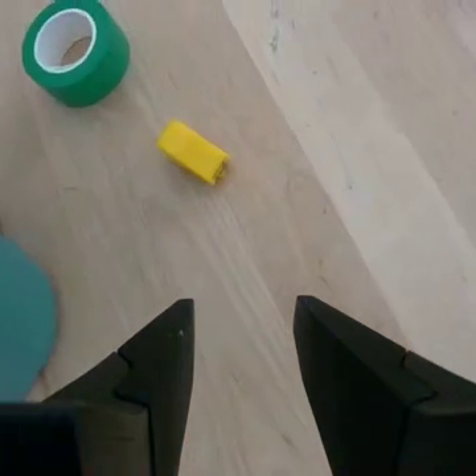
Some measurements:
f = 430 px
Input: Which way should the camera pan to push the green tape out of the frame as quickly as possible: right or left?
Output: right
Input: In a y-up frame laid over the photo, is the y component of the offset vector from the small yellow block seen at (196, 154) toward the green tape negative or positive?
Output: positive
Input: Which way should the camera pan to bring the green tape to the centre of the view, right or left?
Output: left
